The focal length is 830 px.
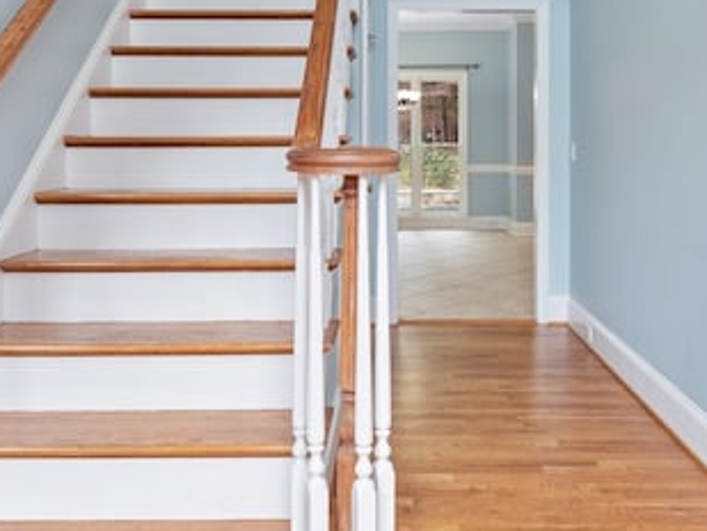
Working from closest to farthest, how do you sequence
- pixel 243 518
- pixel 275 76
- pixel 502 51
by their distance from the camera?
pixel 243 518 < pixel 275 76 < pixel 502 51

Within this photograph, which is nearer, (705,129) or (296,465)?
(296,465)

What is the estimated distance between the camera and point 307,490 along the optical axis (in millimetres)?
1869

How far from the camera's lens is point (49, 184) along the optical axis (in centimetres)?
289

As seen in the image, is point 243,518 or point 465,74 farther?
point 465,74

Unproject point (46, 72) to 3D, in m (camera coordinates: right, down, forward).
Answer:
(-1.03, -0.66, 2.83)

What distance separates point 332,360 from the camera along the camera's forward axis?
246 cm

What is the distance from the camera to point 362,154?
1.66 m

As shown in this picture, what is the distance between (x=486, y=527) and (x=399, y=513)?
0.26 metres

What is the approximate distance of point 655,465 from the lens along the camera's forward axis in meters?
2.82

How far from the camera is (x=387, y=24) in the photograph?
4.80 m

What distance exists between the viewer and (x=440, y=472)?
2.80m

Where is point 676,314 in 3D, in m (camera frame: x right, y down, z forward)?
(1.22, 0.18, 3.09)

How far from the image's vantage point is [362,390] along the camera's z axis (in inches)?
71.7

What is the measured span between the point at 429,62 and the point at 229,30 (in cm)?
743

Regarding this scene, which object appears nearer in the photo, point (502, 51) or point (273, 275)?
point (273, 275)

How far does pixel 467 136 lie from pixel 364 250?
9110mm

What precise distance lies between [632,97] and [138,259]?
7.32 ft

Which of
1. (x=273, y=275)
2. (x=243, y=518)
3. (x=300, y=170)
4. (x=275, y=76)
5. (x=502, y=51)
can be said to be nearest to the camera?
(x=300, y=170)

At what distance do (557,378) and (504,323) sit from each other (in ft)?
3.69

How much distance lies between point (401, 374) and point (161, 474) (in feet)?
6.46

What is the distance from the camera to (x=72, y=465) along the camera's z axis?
6.91 ft

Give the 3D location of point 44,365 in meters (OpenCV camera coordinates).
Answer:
(-0.81, 0.25, 2.33)
